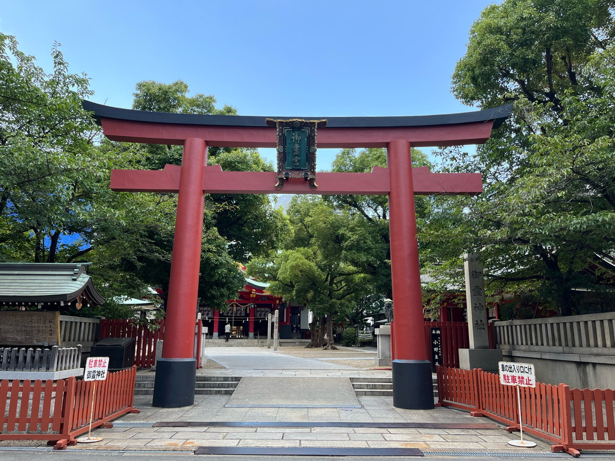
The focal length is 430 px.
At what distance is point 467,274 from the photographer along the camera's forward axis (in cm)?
1208

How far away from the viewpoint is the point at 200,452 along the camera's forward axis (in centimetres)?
597

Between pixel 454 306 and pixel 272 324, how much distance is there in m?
17.1

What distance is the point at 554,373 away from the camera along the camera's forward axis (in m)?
10.7

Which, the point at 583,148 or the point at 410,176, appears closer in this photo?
the point at 583,148

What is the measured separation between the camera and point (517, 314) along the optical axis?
14266mm

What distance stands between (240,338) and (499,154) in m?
28.5

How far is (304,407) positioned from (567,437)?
4942 mm

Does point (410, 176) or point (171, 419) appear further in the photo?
point (410, 176)

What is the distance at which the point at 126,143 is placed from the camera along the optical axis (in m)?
15.3

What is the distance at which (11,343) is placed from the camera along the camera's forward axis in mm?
8859

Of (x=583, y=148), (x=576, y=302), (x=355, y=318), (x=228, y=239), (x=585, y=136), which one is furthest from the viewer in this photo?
(x=355, y=318)

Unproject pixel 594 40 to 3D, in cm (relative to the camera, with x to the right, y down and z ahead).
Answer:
(845, -560, 1255)

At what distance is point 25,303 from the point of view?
9.36 meters

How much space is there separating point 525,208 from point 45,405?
28.8 ft

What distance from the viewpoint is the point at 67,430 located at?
632 cm

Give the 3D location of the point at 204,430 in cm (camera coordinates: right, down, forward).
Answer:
(-177, 342, 730)

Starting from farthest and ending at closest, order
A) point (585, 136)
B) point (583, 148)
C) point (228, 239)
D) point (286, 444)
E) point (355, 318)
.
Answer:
point (355, 318)
point (228, 239)
point (585, 136)
point (583, 148)
point (286, 444)

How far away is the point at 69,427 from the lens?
638cm

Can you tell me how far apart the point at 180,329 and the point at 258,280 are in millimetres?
25554

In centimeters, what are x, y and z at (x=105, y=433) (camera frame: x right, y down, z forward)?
(-329, 332, 696)

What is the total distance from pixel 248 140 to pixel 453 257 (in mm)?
6303
